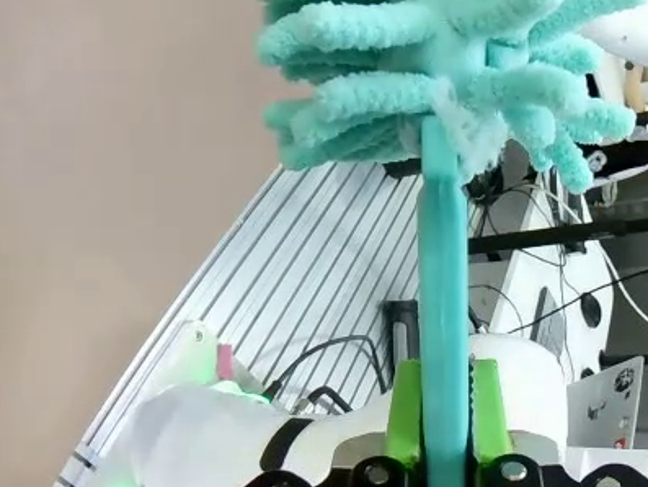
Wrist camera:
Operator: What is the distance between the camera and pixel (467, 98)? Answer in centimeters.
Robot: 10.7 centimetres
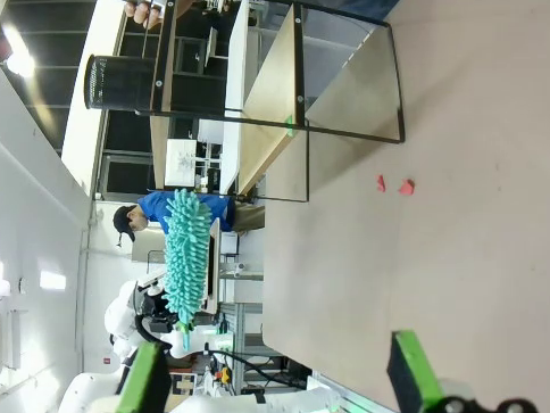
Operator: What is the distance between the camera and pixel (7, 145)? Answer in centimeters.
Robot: 270.1 centimetres
